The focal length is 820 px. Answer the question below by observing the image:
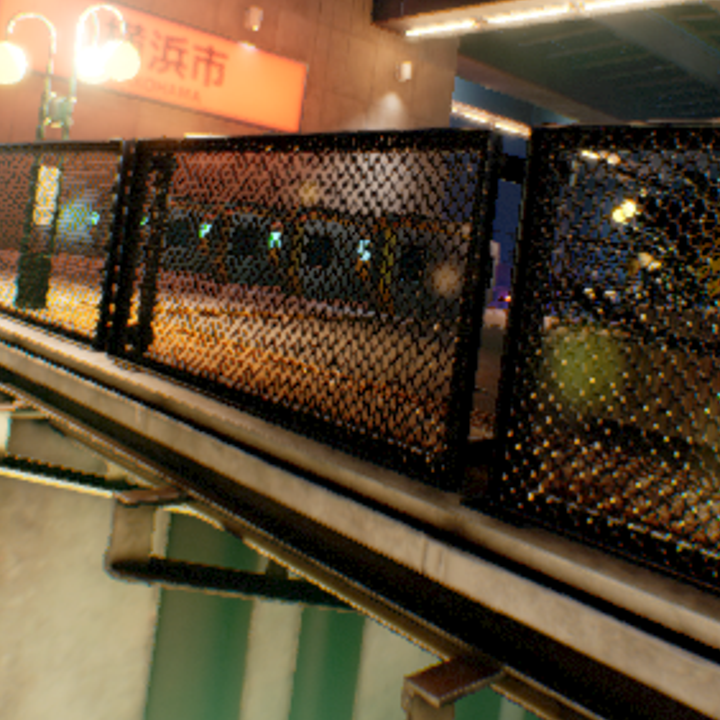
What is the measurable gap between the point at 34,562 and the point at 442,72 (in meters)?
17.8

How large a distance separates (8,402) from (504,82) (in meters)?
27.0

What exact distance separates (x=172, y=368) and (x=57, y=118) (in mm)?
2855

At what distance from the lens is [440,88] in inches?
817

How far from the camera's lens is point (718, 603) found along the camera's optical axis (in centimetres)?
223

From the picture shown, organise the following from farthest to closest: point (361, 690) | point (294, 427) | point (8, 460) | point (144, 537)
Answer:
1. point (361, 690)
2. point (8, 460)
3. point (144, 537)
4. point (294, 427)

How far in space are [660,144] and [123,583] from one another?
5619 millimetres

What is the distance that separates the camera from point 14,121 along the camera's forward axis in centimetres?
1373

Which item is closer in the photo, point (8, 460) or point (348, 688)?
point (8, 460)

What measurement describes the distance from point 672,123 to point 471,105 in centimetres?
3489

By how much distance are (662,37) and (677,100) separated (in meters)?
7.12

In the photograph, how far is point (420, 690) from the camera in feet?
8.33

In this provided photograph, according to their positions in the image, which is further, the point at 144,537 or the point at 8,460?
the point at 8,460

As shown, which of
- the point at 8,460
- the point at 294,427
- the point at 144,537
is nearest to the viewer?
the point at 294,427

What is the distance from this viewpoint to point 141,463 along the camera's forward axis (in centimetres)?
430

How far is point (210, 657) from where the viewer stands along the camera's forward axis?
25.7 ft

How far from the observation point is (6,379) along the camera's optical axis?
577cm

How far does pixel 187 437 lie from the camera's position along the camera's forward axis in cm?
368

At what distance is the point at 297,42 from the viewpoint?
17.4m

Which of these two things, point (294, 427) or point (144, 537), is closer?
point (294, 427)

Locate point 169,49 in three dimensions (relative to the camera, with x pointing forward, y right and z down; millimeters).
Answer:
(15173, -3705, -6083)

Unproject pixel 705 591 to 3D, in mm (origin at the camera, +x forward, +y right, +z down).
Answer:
(2312, 930, 596)

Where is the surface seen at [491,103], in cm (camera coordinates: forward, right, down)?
(3592, 603, -1186)
